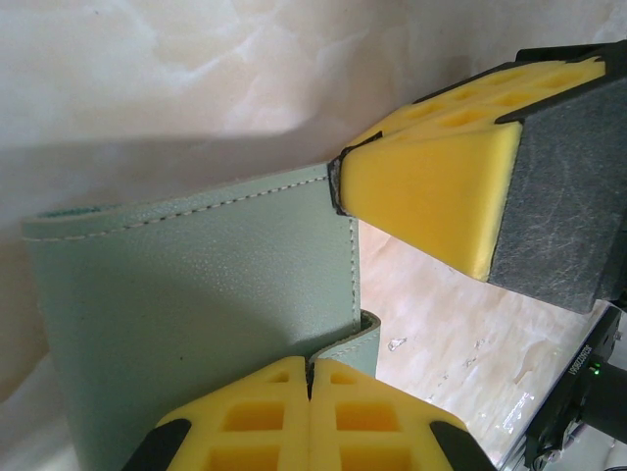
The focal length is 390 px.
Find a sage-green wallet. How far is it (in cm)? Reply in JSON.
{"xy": [170, 298], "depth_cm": 7.1}
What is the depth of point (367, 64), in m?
0.109
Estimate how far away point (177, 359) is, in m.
0.074
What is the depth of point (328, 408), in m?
0.067
